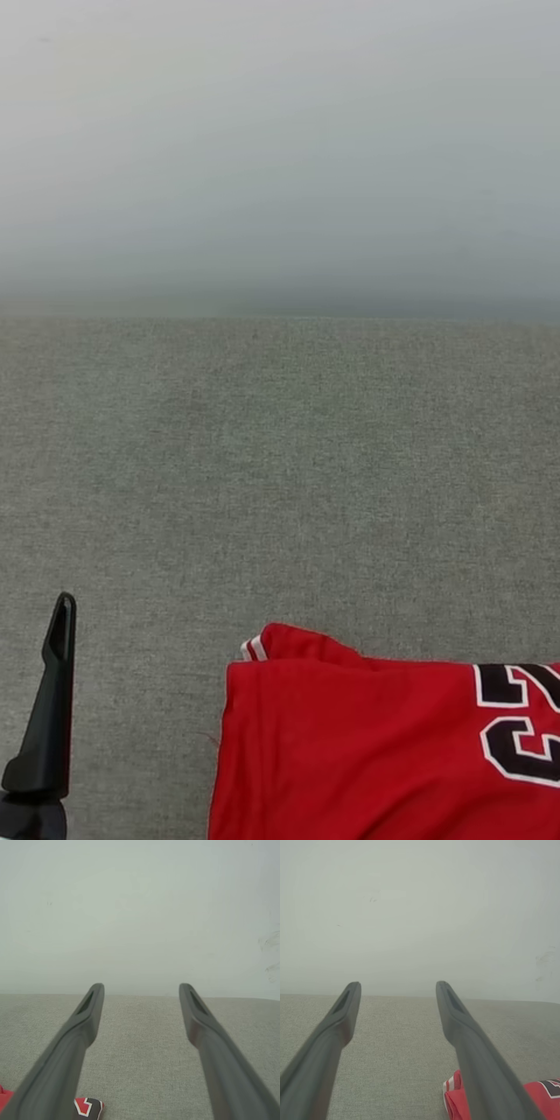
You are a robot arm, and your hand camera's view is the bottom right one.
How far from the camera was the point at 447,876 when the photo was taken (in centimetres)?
63.5

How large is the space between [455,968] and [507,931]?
24.8cm

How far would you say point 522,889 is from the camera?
0.716m

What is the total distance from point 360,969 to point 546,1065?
1.926 feet

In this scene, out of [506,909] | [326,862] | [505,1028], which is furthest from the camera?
[506,909]

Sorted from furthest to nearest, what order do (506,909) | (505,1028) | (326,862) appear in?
(506,909) > (326,862) > (505,1028)

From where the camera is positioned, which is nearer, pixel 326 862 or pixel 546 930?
pixel 326 862

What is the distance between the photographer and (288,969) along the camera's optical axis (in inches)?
25.11

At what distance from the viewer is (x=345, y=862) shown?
21.62 inches

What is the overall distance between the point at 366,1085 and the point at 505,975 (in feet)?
2.474

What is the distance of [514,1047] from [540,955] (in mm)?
619

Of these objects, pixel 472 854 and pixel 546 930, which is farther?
pixel 546 930

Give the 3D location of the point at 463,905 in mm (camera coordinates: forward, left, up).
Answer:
(686, -156, 267)

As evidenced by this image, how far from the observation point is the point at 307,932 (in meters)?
0.603

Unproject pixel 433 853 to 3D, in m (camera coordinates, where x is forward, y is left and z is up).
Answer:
(0.597, -0.043, 0.405)

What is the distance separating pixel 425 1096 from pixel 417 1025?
0.159 metres

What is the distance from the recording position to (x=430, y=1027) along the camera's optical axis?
1.350 feet

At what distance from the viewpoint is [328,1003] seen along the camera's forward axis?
17.93 inches

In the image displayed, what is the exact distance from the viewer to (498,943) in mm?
781

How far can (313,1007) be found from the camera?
1.396 ft

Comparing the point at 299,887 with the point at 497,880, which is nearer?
the point at 299,887

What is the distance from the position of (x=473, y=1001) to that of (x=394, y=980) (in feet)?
1.001

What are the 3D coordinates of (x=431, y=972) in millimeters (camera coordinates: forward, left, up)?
(757, -45, 31)
